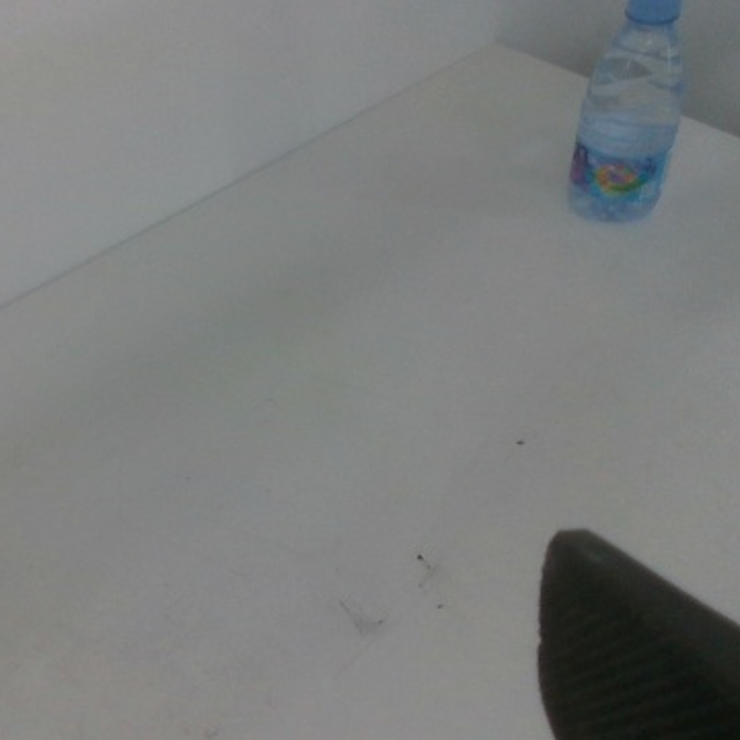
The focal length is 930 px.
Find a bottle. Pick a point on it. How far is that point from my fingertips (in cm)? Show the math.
Where the fingertips would meet: at (263, 598), depth ~ 11.9 cm
Bottle: at (638, 83), depth ~ 60.1 cm
Ahead = object depth - fingertip depth = 60.1 - 11.9 = 48.2 cm
Right of the fingertips ~ 25.6 cm
Down from the fingertips ~ -21.6 cm
Total distance = sqrt(ahead**2 + right**2 + down**2) = sqrt(48.2**2 + 25.6**2 + (-21.6)**2) = 58.7 cm
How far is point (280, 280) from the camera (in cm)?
67.7
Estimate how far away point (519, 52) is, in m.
0.858
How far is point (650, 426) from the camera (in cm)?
54.8
